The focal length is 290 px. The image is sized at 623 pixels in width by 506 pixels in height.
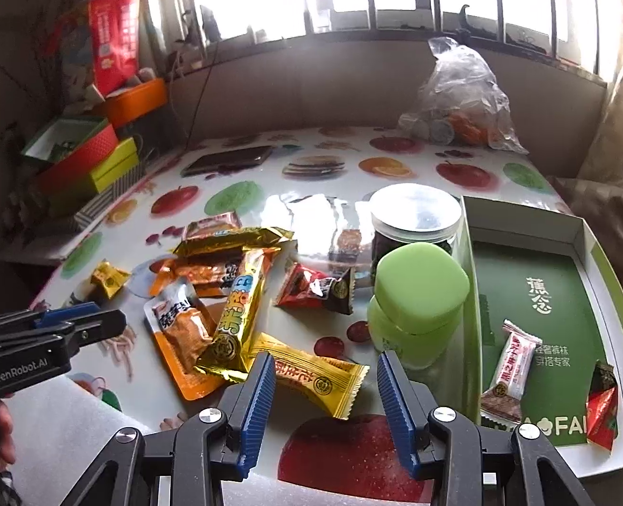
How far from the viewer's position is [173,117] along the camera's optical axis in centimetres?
66.0

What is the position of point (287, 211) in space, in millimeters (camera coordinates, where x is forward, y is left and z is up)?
(336, 28, 48)

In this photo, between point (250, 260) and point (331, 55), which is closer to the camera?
point (250, 260)

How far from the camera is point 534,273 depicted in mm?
206

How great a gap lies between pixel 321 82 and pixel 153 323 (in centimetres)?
58.3

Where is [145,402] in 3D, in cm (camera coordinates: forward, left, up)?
(17.2, 12.6, -10.7)

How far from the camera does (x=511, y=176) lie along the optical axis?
0.354m

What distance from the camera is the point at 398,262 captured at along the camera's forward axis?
0.153m

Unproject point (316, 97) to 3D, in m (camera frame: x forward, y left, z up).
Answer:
(0.596, -0.009, 0.353)

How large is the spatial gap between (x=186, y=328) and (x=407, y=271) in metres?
0.169

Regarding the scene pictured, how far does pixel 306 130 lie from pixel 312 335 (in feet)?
1.684

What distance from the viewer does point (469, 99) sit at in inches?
15.20

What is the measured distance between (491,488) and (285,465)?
0.118m

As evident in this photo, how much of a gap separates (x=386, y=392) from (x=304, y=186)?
319 mm

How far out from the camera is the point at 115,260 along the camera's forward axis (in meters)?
0.325

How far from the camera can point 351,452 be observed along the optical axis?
0.443ft

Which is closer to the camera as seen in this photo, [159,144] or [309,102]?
[309,102]

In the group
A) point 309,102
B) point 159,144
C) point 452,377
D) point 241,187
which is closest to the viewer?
point 452,377

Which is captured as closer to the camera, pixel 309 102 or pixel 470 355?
pixel 470 355

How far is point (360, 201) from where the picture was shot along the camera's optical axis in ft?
1.093

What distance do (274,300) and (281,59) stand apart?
58.4 centimetres

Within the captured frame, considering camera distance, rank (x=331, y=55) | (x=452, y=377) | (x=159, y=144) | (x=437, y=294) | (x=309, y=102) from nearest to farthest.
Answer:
(x=437, y=294)
(x=452, y=377)
(x=331, y=55)
(x=309, y=102)
(x=159, y=144)

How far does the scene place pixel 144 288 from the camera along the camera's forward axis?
270 mm
